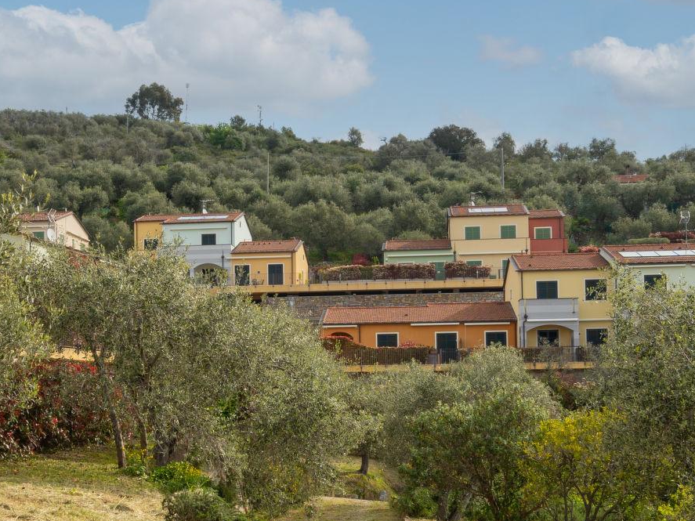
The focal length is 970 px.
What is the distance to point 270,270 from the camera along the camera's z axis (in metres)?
63.4

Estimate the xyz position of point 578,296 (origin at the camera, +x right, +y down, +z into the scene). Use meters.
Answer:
(12.75, 2.09, 54.06)

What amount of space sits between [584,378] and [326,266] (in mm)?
33054

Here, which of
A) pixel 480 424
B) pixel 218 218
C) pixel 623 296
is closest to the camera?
pixel 623 296

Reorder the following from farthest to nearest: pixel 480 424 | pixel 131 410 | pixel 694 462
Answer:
pixel 131 410 → pixel 480 424 → pixel 694 462

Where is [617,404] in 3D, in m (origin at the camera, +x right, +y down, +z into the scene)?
(3.44, 1.85, 12.35)

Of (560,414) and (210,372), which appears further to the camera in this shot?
(560,414)

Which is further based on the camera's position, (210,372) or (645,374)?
(210,372)

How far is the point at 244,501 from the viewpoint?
1992cm

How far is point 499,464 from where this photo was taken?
1780 cm

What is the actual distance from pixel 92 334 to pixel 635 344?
12.4 meters

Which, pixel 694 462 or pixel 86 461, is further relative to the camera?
pixel 86 461

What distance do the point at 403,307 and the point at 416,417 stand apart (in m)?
38.1

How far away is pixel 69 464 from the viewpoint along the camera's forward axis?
2108 cm

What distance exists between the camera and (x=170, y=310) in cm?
1970

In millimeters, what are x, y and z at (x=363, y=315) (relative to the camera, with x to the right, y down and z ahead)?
(920, 3251, 56072)

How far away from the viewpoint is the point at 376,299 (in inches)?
2341

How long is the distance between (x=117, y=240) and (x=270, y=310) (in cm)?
4444

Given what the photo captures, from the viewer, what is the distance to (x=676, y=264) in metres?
51.5

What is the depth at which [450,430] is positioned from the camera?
59.1 ft

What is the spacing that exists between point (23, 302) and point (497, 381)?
642 inches

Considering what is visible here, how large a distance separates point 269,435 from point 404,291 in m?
41.5

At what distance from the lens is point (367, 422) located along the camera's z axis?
21.1 m
